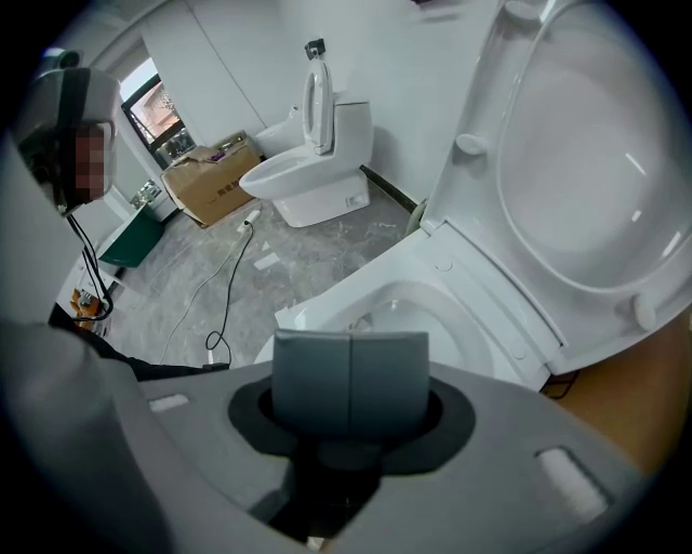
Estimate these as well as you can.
The bowl near (433,313) sits 32.4 cm from the camera.
The surface at (443,187) sits 23.3 cm from the camera.
The surface at (306,153) sits 84.8 cm from the camera.
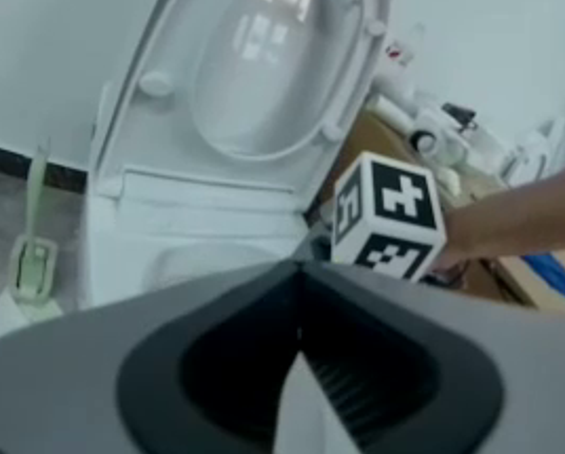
The pale green brush holder near (32,260) sits 63.0 cm from the camera.
The surface at (405,210) sits 22.1 cm from the camera.
The surface at (251,180) sits 53.7 cm from the camera.
